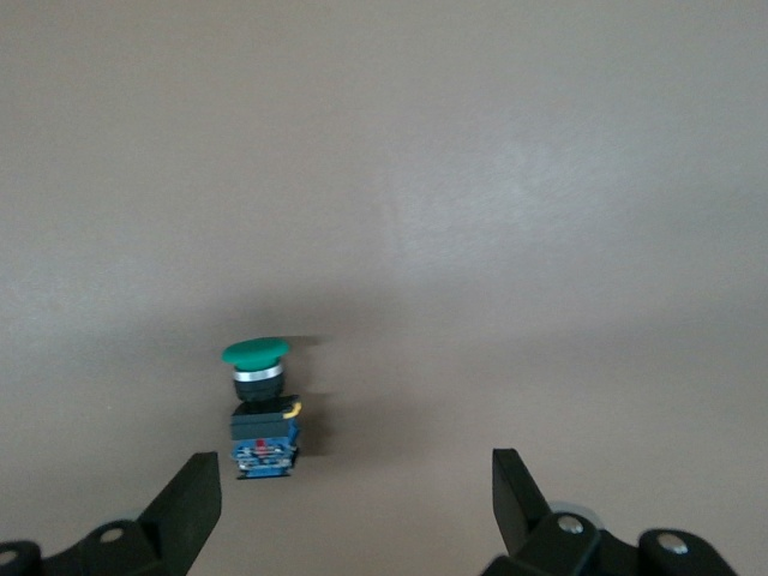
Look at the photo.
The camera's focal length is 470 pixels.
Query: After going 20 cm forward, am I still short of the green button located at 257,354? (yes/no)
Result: No
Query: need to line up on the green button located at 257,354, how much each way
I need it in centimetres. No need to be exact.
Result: 6 cm left, then 1 cm up
